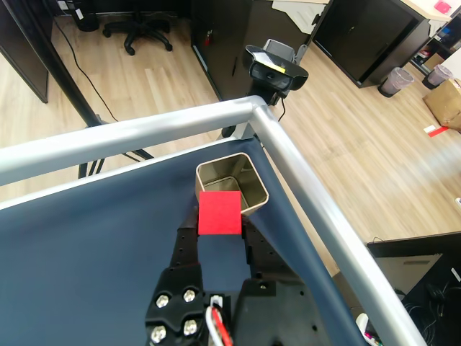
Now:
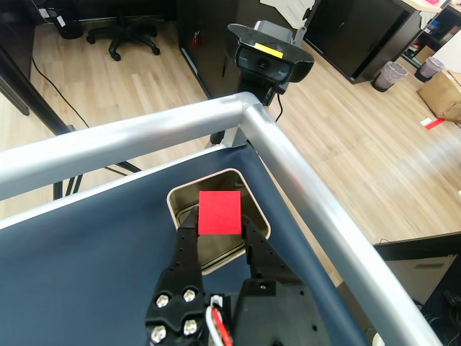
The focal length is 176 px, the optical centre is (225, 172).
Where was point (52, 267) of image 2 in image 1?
[101, 220]
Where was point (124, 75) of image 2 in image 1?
[137, 69]
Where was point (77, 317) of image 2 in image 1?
[119, 256]
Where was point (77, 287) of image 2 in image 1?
[120, 235]
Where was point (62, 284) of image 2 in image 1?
[108, 232]
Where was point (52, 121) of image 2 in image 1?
[83, 109]
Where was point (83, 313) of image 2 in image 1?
[124, 254]
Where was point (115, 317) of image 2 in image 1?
[148, 258]
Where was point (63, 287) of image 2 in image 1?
[109, 234]
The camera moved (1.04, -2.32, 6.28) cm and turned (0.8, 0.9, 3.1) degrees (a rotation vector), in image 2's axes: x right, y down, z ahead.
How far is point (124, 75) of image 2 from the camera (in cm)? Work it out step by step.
In image 1: (137, 69)
Lens distortion: small
Corrected for the turn = (137, 69) rotated by (-0.8, -0.9, -3.1) degrees = (129, 76)
Parallax in x = 129 - 124 = 5 px, too small to triangulate
Depth: about 147.5 cm
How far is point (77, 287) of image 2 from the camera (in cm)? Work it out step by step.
In image 1: (120, 235)
Lens distortion: small
Corrected for the turn = (120, 235) rotated by (-0.8, -0.9, -3.1) degrees = (119, 244)
Parallax in y = 244 - 287 = -43 px
Pixels from centre = 244 - 172 = 72 px
Depth = (focal length * move down - pixels from centre * move ahead) / parallax = (176 * (-2.32) - 72 * 6.28) / (-43) = (-408.32 - 452.16) / (-43) = -860.48 / (-43) = 20.0 cm
